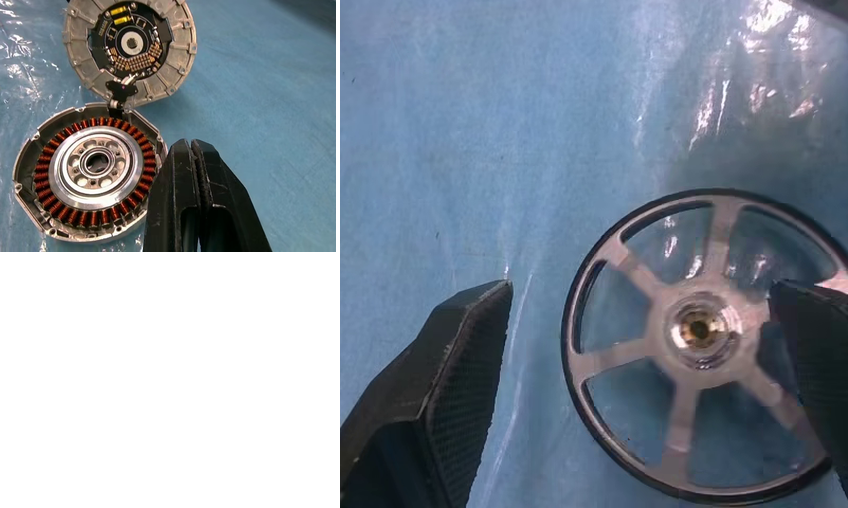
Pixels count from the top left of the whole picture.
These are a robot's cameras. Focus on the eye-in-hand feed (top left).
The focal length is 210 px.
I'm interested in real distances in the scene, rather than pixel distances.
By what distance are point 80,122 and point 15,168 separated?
5.2 centimetres

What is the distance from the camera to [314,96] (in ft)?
0.824

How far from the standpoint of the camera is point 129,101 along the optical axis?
0.157 metres

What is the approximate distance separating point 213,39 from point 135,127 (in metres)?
0.204

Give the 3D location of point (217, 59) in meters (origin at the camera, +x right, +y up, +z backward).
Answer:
(0.066, 0.088, -0.266)

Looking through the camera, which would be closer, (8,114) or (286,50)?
(8,114)

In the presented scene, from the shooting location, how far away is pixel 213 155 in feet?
0.257

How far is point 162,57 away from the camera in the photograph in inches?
6.21

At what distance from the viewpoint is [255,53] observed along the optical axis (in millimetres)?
287

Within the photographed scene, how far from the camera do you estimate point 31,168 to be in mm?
136

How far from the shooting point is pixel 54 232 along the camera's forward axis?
11.2 centimetres

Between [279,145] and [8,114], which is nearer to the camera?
[8,114]

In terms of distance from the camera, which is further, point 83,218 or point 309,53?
point 309,53

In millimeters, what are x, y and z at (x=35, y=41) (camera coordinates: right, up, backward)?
(-153, 99, -237)

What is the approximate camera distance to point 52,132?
0.148 m

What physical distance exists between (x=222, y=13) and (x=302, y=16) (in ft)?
0.536

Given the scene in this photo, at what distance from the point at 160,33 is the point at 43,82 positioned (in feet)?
0.435
